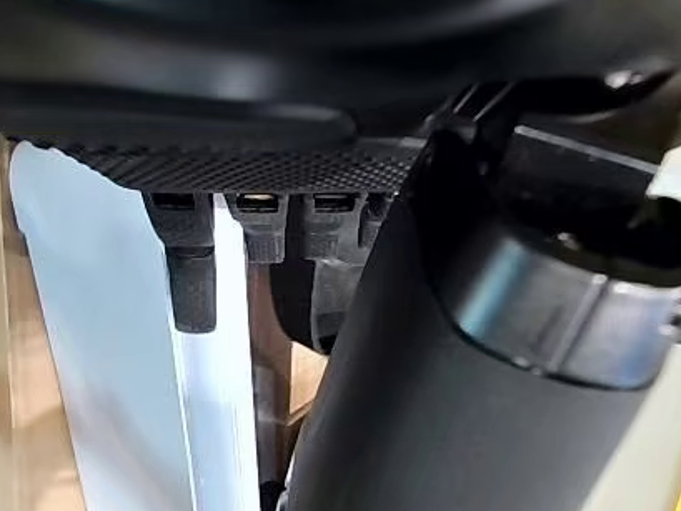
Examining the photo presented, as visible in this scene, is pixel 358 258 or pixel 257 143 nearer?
pixel 257 143

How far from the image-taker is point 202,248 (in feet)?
0.497

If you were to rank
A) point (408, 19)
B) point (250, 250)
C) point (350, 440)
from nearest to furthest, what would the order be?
point (408, 19) → point (350, 440) → point (250, 250)

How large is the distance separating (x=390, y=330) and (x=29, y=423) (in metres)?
0.501

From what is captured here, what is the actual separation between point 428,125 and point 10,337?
467mm

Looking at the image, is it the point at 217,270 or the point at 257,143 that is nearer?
the point at 257,143

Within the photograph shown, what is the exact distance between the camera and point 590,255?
0.054m

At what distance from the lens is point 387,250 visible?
2.68 inches

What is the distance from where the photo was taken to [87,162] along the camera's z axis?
3.27 inches

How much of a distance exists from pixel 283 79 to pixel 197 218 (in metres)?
0.090

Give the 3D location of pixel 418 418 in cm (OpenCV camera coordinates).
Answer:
(1.0, 2.1, 6.5)

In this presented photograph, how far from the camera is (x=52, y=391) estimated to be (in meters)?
0.446

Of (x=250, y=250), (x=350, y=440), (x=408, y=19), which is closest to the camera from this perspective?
(x=408, y=19)

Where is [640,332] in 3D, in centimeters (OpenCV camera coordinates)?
(3.2, 0.8, 5.7)

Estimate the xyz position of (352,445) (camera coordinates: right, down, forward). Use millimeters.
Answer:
(2, 28, 73)

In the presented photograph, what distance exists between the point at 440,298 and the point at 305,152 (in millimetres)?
35

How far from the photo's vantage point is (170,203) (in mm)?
126

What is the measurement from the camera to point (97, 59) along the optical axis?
54 millimetres

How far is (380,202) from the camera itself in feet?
0.413

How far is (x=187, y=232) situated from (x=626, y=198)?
4.40 inches

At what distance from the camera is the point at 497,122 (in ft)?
0.209

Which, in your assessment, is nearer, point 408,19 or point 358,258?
point 408,19

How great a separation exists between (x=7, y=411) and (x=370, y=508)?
1.606 feet
